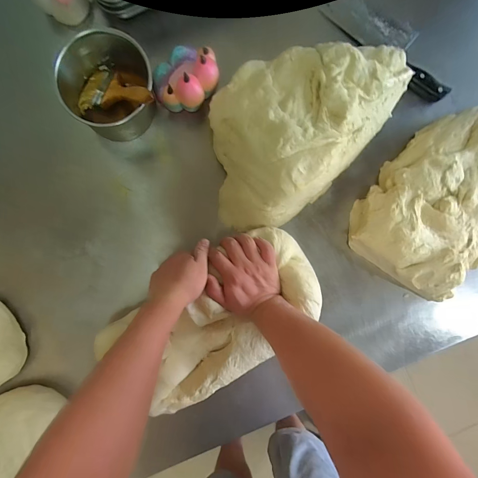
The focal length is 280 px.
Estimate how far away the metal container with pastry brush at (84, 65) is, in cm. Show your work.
Edge pixels: (108, 27), (109, 140)
Real size across the line of sight ≈ 20.4 cm
Size in pixels = √((109 − 108)² + (140 − 27)²) = 113 px
Depth = focal length × real size ÷ size in pixels = 280 × 20.4 ÷ 113 = 50.5 cm
